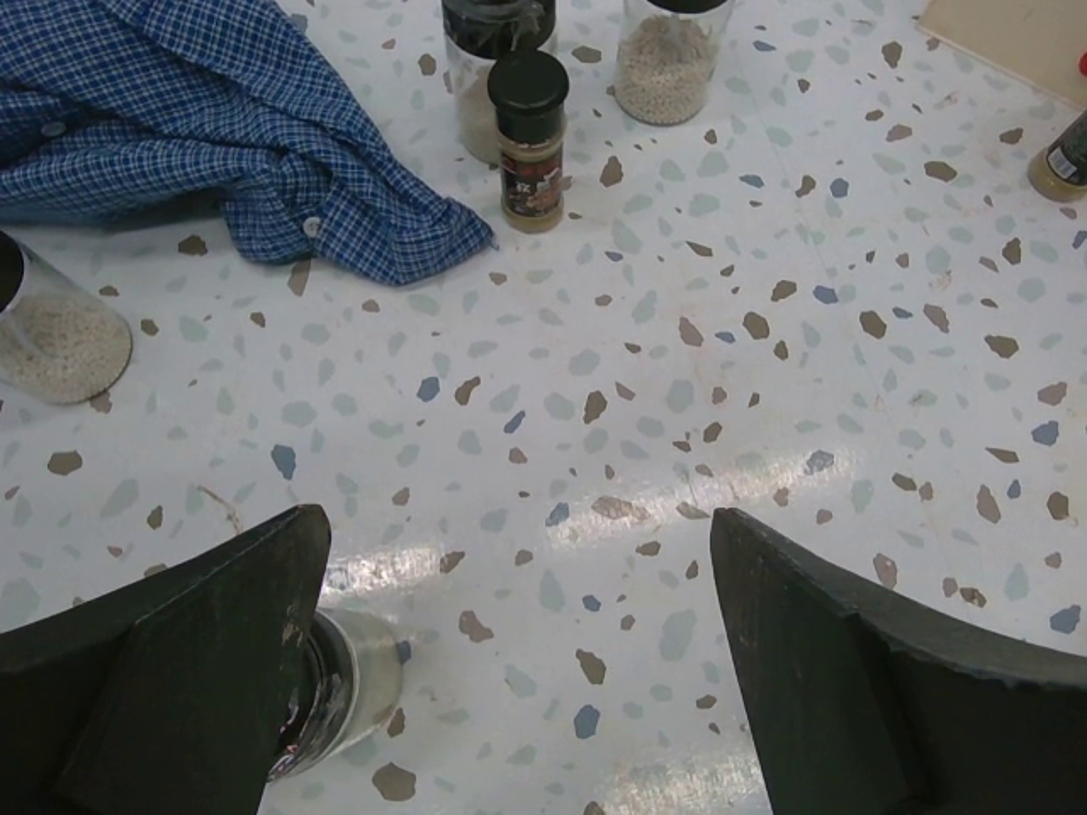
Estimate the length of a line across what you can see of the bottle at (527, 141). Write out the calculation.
Actual size ≈ 3.3 cm
Edges: (498, 141), (561, 141)
Apparent size = 561 - 498 = 63 px
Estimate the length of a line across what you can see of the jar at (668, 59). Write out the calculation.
Actual size ≈ 6.0 cm
Edges: (619, 53), (714, 65)
Apparent size = sqrt((714 - 619)^2 + (65 - 53)^2) = 96 px
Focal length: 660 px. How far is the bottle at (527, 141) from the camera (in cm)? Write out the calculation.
Distance from the camera = focal length * actual size / apparent size = 660 * 3.3 / 63 = 34.6 cm
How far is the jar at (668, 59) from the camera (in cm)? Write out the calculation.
Distance from the camera = focal length * actual size / apparent size = 660 * 6.0 / 96 = 41.2 cm
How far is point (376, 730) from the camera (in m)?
0.318
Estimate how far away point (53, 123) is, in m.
0.382
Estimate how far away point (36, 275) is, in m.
0.320
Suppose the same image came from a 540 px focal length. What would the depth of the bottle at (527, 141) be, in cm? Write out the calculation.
Distance from the camera = focal length * actual size / apparent size = 540 * 3.3 / 63 = 28.3 cm
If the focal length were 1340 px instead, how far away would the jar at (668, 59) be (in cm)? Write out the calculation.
Distance from the camera = focal length * actual size / apparent size = 1340 * 6.0 / 96 = 83.8 cm
